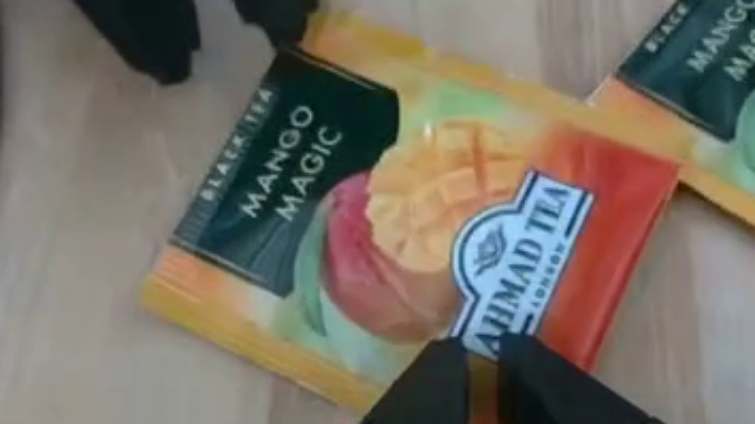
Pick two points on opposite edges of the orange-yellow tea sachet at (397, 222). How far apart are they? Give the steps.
True span ~ 7.1 cm
Edges: (229, 139), (607, 327)
Span in pixels = sqrt((607 - 229)**2 + (327 - 139)**2) = 422 px
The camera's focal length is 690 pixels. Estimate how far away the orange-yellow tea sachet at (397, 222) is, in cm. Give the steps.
Distance = focal length * true span / span in pixels = 690 * 7.1 / 422 = 11.6 cm
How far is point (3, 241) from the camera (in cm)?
12.1
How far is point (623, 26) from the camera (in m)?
0.127
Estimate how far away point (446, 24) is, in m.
0.130
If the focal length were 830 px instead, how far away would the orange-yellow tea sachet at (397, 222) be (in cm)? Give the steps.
Distance = focal length * true span / span in pixels = 830 * 7.1 / 422 = 14.0 cm
